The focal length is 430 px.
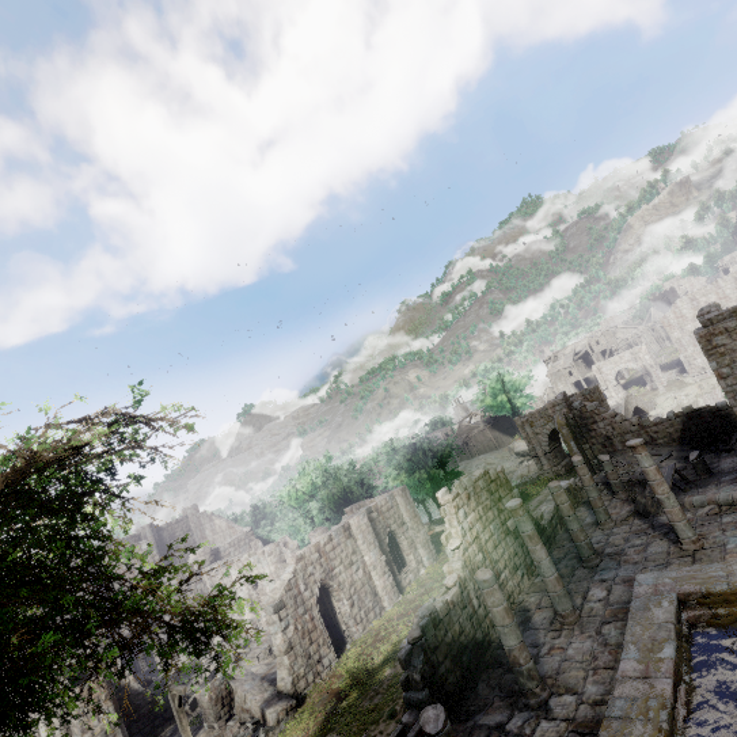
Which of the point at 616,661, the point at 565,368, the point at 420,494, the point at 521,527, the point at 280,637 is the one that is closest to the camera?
the point at 616,661

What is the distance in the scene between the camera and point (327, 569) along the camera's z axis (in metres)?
25.2

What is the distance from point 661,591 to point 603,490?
12.4 metres

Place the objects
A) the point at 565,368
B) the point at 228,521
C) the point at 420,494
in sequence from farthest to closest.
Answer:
the point at 565,368, the point at 228,521, the point at 420,494

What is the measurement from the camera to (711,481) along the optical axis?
1871 centimetres

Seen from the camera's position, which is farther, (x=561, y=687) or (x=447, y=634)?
(x=447, y=634)

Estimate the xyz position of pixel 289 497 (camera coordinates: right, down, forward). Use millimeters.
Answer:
(-8991, 15023, 50714)

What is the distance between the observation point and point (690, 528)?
1414 cm

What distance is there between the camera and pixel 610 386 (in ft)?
204

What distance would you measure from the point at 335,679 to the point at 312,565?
5505 mm

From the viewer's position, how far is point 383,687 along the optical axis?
1855 cm

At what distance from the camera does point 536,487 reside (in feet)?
119

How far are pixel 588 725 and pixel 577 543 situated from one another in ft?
24.8

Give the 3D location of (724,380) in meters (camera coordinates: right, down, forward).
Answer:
(12.72, 0.47, 14.89)

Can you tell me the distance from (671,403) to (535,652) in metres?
49.8

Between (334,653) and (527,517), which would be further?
(334,653)

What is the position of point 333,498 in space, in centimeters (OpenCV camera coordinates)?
(-317, 1211, 4026)

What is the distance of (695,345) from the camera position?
55241 millimetres

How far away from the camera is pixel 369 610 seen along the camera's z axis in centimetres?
2596

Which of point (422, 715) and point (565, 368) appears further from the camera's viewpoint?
point (565, 368)

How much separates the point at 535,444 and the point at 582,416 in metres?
12.5

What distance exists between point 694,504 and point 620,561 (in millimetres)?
4453

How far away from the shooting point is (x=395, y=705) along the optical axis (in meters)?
16.9
